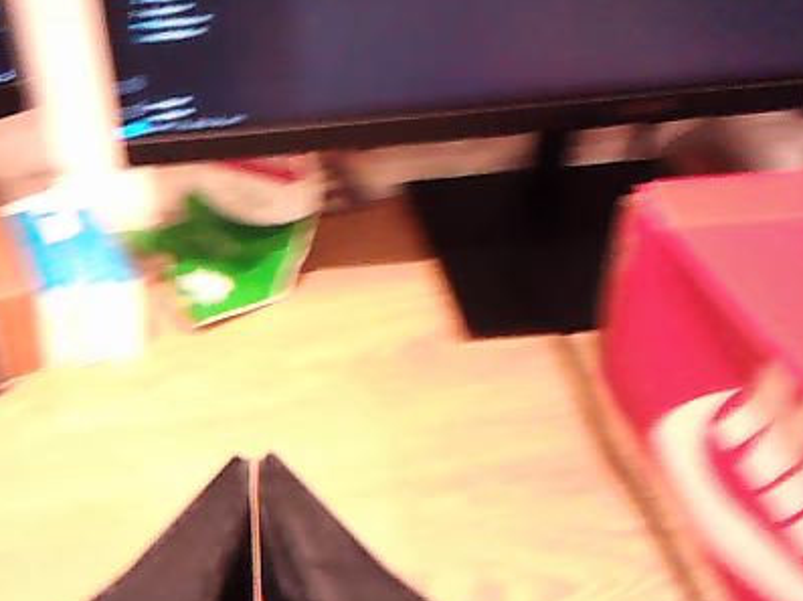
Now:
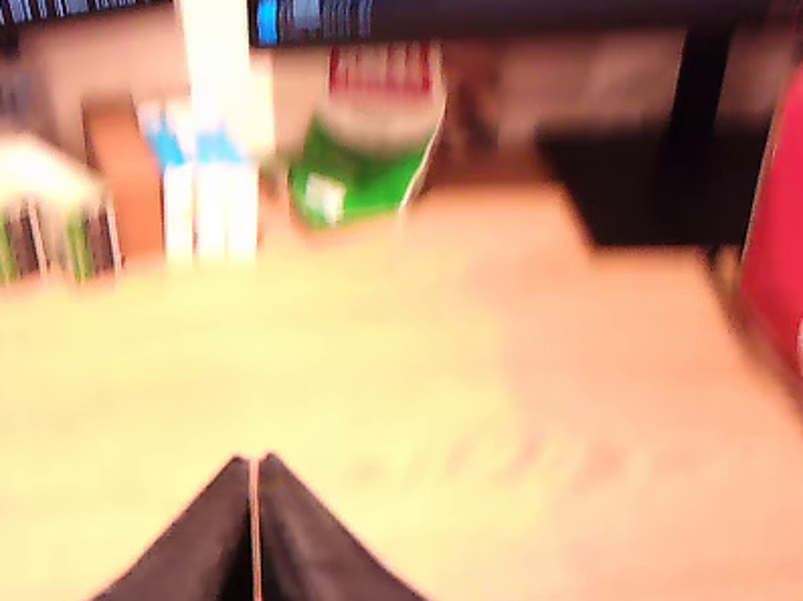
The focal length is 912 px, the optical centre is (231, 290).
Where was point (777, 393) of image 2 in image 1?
[628, 506]
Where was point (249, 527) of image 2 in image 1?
on the gripper
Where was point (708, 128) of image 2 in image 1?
[559, 198]
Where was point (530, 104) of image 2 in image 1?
[396, 173]
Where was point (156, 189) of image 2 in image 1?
[39, 311]
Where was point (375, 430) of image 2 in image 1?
hidden
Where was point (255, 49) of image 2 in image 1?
[129, 168]
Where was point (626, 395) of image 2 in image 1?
[497, 518]
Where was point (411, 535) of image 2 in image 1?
out of view
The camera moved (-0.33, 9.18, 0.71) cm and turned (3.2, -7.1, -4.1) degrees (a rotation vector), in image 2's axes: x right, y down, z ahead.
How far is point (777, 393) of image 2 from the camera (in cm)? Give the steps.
Match in image 1: (628, 506)
Lens distortion: small
Corrected for the turn = (628, 506) rotated by (-3.2, 7.1, 4.1) degrees = (759, 611)
Disparity in y = 611 − 393 = 218 px
Pixels from centre = 611 − 290 = 321 px
Depth = (focal length × move down − pixels from centre × move ahead) ÷ disparity = (912 × 9.18 − 321 × 0.71) ÷ 218 = (8372.16 − 227.91) ÷ 218 = 8144.25 ÷ 218 = 37.4 cm
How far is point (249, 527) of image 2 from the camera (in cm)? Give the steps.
Match in image 1: it moves with the camera, so can't triangulate
Estimated depth ≈ 11.2 cm
